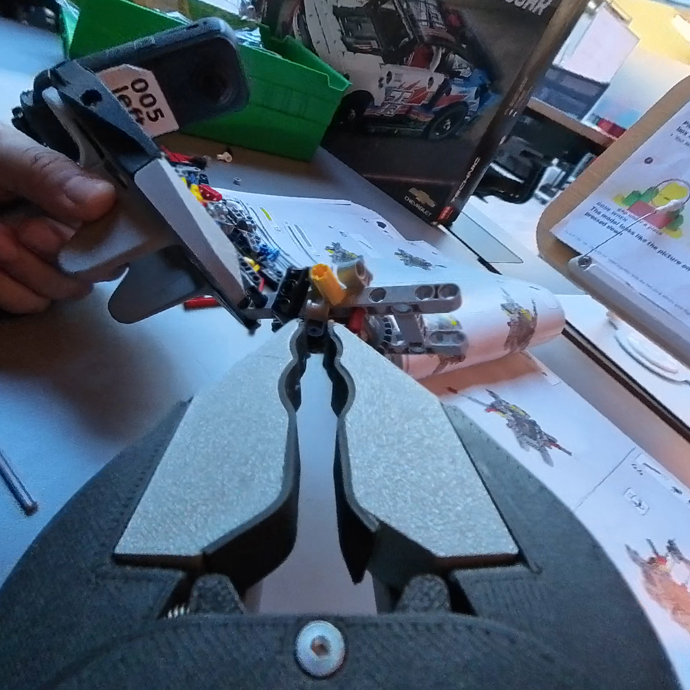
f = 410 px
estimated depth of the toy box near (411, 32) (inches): 20.8
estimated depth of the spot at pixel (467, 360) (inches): 11.9
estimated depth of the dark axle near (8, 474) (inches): 5.8
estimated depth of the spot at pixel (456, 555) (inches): 2.5
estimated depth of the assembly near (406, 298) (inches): 5.9
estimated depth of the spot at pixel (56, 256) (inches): 7.1
